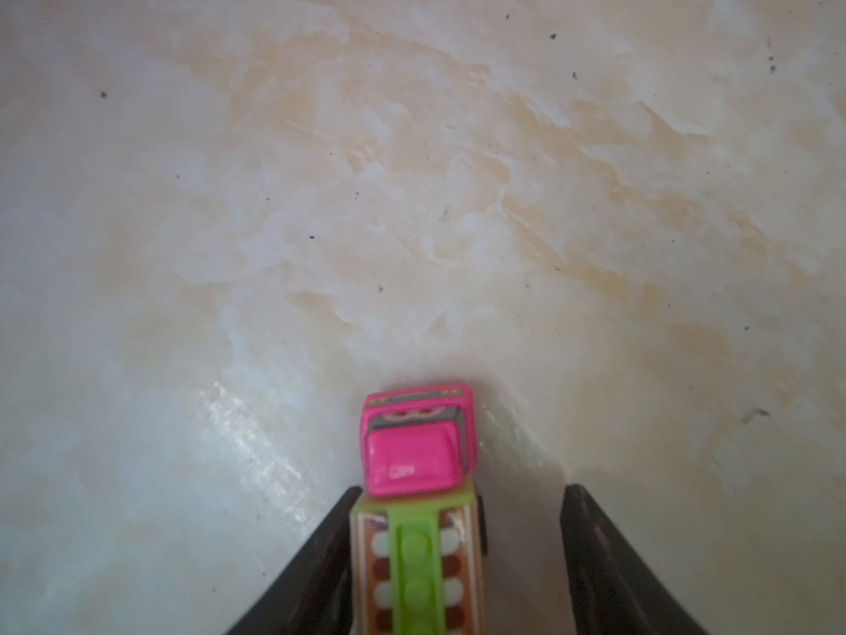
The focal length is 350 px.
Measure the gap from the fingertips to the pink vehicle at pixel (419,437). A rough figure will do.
0.03 m from the fingertips.

